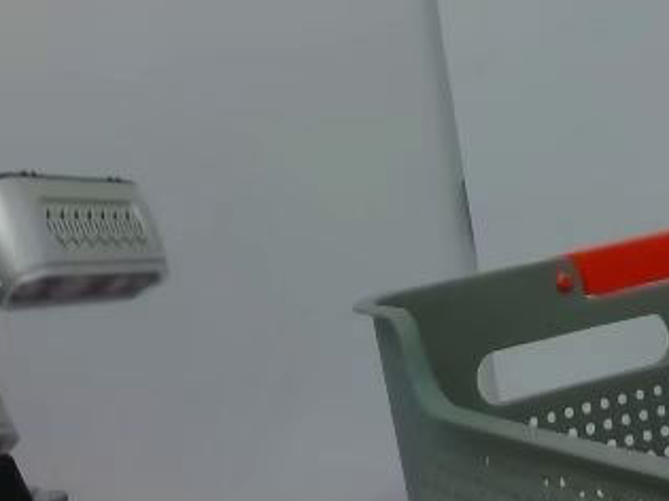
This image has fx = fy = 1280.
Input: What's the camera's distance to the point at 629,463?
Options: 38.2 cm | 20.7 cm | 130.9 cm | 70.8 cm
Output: 38.2 cm
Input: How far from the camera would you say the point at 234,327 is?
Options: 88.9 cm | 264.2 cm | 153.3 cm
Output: 88.9 cm
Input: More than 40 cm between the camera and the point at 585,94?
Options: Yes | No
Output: Yes
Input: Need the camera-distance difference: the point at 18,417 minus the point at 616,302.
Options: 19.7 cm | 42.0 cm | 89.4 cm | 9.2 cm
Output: 19.7 cm
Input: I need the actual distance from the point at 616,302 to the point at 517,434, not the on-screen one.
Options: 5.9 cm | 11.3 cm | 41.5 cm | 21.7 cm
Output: 21.7 cm
